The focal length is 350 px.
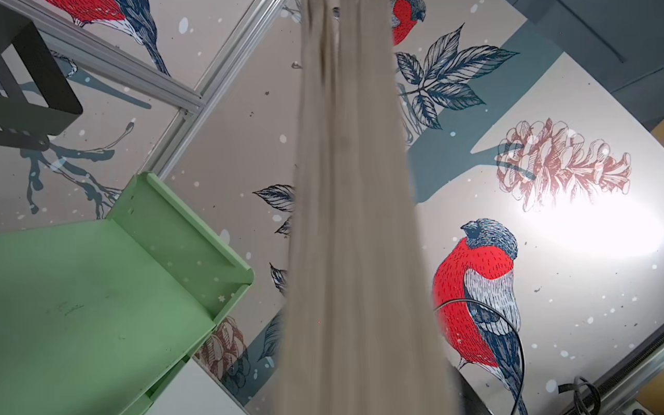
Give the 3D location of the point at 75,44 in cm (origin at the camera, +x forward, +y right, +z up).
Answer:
(45.7, -32.9, 19.3)

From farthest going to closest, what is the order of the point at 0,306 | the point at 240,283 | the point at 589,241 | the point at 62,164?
the point at 589,241
the point at 62,164
the point at 240,283
the point at 0,306

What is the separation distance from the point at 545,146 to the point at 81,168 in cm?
87.9

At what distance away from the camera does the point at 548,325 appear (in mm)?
707

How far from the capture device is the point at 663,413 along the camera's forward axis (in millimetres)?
697

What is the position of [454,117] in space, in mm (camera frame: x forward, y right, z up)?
(705, 237, 159)

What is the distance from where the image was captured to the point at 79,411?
9.70 inches

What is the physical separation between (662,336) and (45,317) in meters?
0.97

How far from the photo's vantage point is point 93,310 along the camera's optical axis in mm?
325

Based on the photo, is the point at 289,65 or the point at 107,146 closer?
the point at 107,146

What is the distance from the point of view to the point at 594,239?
26.88 inches

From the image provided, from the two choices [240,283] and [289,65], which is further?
[289,65]

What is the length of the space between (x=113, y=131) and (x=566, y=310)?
94.9 centimetres

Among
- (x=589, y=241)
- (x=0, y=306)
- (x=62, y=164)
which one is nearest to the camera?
(x=0, y=306)

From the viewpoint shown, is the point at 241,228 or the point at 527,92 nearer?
the point at 527,92

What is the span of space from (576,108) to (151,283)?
754 mm

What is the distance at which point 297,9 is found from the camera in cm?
76.3

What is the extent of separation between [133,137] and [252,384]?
1.920 feet

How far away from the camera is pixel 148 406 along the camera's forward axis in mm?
454

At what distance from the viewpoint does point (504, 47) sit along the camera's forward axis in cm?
68.3

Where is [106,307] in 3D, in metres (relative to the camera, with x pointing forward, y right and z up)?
(0.340, -0.228, -0.095)

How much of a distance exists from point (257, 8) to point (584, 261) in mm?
807

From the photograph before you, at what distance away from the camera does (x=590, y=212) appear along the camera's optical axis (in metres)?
0.68
